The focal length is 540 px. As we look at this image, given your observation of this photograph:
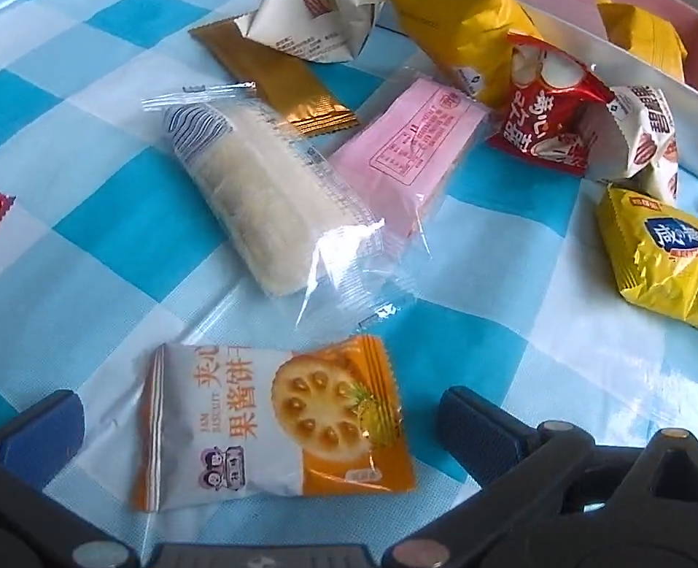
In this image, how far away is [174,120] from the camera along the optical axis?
7.62 inches

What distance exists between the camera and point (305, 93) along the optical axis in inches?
9.27

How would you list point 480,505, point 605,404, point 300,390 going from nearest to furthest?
point 480,505, point 300,390, point 605,404

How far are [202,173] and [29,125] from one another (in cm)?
9.4

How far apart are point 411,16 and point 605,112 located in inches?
3.60

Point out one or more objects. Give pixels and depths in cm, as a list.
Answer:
- orange biscuit packet (271, 427): 13.9 cm

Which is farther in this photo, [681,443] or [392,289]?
[392,289]

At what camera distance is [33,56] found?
231 mm

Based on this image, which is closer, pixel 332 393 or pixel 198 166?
pixel 332 393

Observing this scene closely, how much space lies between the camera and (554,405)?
0.165 meters

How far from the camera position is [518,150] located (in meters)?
0.233

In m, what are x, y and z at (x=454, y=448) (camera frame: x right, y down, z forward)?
(0.028, 0.042, 0.134)

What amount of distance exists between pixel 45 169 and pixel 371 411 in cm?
15.7

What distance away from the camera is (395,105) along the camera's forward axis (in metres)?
0.211

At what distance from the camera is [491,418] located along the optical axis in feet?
0.367

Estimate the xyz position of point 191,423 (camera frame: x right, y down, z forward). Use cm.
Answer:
(-4.1, 3.7, 13.6)

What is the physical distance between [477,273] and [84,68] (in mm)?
206

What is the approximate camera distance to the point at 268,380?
14.6 centimetres
